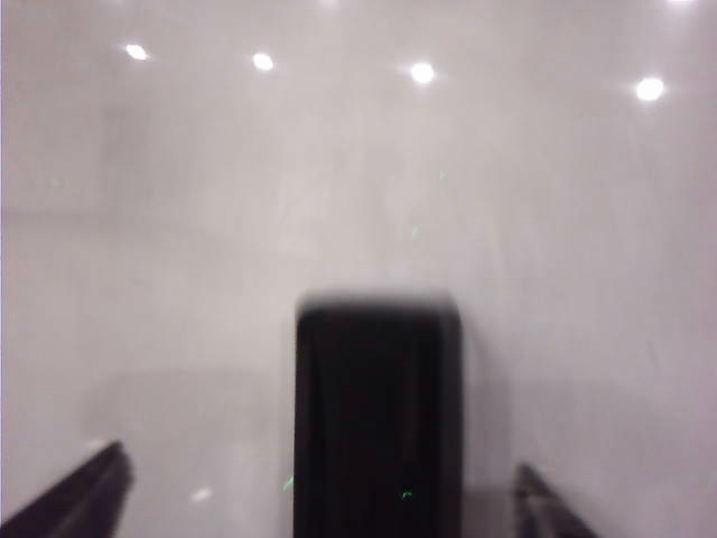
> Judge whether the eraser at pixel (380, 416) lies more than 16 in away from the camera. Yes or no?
No
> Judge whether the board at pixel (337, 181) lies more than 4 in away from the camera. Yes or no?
Yes
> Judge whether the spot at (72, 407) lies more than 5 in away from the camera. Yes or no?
Yes
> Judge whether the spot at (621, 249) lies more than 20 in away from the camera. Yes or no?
No
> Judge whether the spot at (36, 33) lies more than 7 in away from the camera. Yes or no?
Yes
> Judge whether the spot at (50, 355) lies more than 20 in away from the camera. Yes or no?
No
